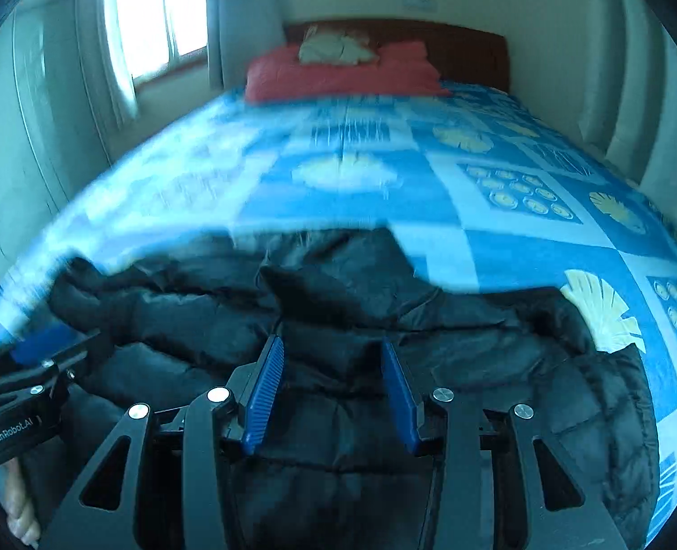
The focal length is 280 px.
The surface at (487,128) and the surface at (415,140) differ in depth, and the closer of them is the surface at (415,140).
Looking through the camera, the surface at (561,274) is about 0.197 m away.
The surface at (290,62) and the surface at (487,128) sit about 0.775 m from each other.
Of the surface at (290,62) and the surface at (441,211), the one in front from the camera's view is the surface at (441,211).
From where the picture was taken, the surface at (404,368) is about 0.089 m away.
